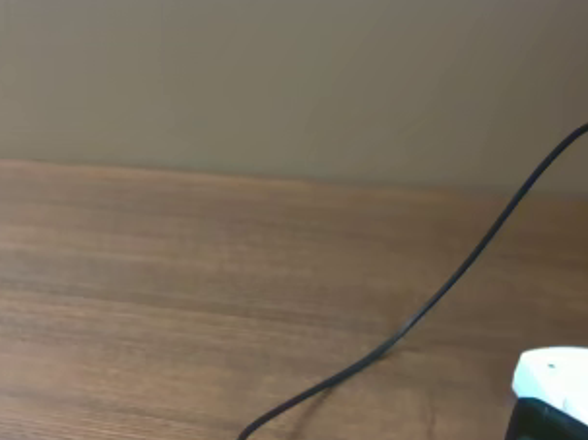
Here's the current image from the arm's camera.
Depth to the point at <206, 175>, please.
In this image, the depth of the point at <206, 175> is roughly 62.2 centimetres.
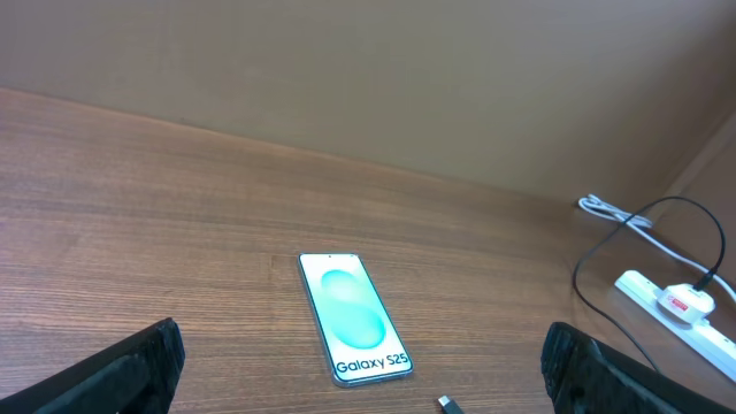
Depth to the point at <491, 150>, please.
In this image, the depth of the point at <491, 150> is roughly 72.6 centimetres.
